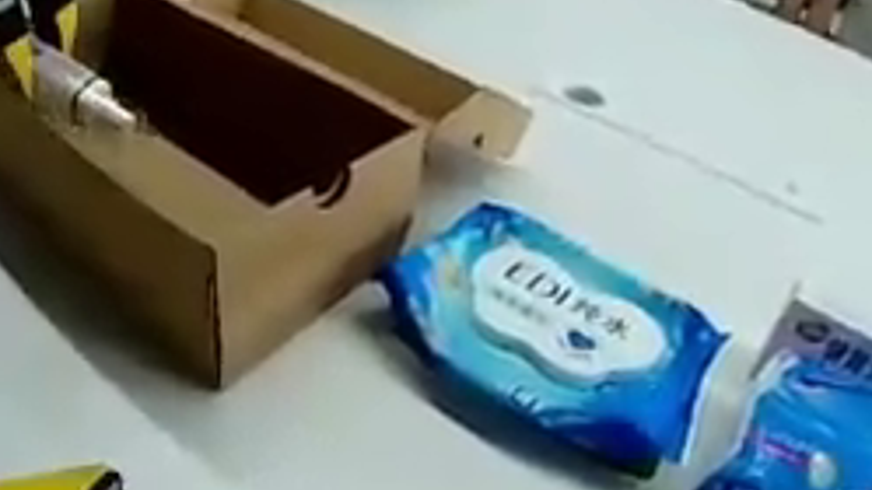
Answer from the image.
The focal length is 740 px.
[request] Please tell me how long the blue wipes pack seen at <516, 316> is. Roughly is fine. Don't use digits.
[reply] one hundred sixty-six millimetres
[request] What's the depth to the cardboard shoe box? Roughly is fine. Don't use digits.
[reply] three hundred twenty-one millimetres
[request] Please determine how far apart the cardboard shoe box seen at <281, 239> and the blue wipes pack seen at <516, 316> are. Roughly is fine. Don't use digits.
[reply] one hundred twenty-six millimetres
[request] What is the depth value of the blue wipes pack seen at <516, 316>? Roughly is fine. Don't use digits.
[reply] three hundred seventy-two millimetres
